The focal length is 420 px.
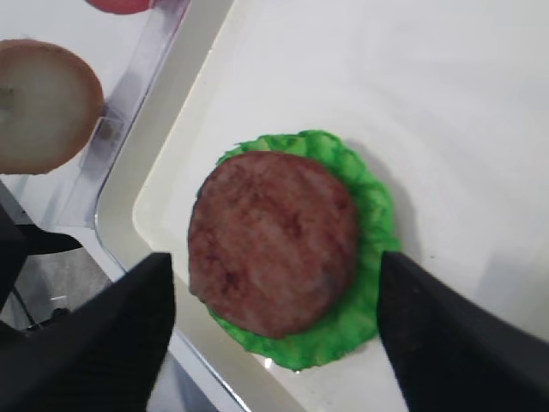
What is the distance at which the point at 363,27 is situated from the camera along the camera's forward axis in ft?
0.742

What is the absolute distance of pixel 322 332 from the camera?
0.668 ft

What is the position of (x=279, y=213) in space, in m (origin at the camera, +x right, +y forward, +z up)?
(0.001, 0.192, -0.009)

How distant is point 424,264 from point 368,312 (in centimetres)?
3.7

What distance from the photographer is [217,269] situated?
207 millimetres

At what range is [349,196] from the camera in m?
0.196

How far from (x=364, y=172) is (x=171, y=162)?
155mm

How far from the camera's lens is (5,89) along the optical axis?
0.869 ft

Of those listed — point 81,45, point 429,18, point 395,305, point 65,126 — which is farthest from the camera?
point 81,45

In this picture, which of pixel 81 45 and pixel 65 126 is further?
pixel 81 45

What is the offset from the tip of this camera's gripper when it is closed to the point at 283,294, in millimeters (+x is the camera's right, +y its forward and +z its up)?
(3, 66, -21)

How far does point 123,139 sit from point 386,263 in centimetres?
25.1

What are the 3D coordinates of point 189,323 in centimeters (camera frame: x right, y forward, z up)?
(-5.5, 26.5, -8.2)

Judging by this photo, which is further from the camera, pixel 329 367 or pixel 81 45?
pixel 81 45

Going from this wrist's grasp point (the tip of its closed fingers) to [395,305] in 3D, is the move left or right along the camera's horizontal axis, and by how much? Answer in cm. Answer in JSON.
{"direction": "right", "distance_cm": 3.1}

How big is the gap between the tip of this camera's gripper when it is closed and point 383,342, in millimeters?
35

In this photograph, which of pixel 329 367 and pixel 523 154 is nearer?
pixel 523 154

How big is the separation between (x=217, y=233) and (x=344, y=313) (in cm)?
7.3

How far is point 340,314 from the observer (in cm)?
20.3

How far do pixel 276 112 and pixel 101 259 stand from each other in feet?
0.583

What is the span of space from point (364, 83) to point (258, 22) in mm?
85

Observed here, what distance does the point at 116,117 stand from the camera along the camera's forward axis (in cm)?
32.3

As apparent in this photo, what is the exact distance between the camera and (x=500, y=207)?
189mm

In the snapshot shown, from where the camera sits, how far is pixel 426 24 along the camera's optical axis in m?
0.208

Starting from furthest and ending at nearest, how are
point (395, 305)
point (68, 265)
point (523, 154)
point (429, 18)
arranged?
point (68, 265), point (429, 18), point (523, 154), point (395, 305)

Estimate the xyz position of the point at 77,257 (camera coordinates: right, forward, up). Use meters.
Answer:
(-0.906, 1.918, -0.291)

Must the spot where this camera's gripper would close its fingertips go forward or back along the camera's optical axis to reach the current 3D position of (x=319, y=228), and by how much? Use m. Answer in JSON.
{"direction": "forward", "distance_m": 0.063}
